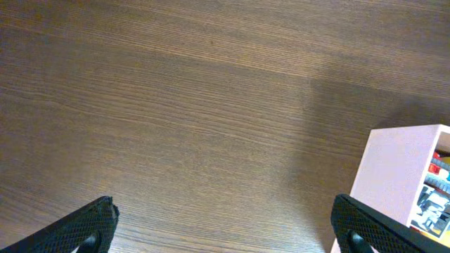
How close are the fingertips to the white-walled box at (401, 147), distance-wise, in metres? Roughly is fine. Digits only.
0.25
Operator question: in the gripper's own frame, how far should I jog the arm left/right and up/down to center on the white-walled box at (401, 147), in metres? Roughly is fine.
right by 0.19, then down by 0.06
